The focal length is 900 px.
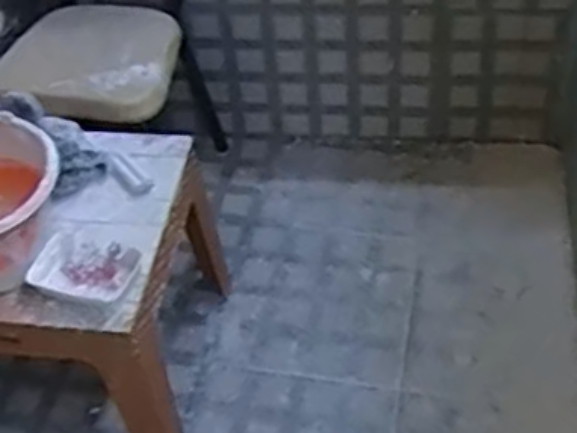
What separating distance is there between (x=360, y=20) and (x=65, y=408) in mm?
1062

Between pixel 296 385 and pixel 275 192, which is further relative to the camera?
pixel 275 192

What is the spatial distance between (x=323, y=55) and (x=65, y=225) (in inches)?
34.30

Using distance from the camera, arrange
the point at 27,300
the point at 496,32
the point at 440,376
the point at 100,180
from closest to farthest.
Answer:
the point at 27,300, the point at 100,180, the point at 440,376, the point at 496,32

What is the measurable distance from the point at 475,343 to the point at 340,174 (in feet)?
1.959

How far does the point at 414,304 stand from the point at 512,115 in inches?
21.94

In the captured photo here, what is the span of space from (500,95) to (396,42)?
0.286 metres

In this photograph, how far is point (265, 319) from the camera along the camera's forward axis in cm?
192.9

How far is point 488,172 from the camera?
224.4cm

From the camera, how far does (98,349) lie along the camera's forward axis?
4.696 ft

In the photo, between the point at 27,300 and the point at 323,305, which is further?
the point at 323,305

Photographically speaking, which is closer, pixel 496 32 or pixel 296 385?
pixel 296 385

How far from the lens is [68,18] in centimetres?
188.2

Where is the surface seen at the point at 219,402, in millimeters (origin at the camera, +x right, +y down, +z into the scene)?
(-137, 369, 1806)

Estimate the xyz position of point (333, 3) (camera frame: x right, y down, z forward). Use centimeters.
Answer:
(10.2, -48.4, 202.2)

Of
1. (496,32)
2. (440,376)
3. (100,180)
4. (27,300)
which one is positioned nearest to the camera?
(27,300)

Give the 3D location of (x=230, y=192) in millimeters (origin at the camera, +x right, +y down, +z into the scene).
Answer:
(-143, -60, 2209)

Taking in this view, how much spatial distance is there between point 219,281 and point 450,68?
0.734 meters

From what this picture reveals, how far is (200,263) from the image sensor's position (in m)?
1.997

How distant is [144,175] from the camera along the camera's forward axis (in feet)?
5.272

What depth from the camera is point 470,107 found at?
2.154 meters

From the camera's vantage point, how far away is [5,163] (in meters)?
1.495

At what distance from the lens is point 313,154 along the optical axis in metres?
2.309
